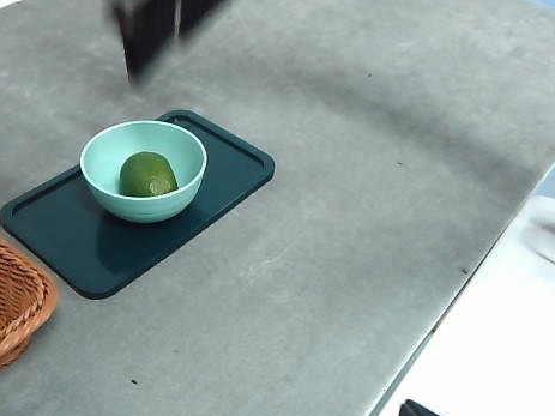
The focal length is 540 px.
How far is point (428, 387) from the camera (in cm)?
43.1
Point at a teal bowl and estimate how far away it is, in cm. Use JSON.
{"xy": [107, 151], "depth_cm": 54.7}
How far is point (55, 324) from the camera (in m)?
0.470
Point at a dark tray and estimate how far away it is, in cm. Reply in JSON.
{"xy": [98, 251], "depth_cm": 51.8}
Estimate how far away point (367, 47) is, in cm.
77.4
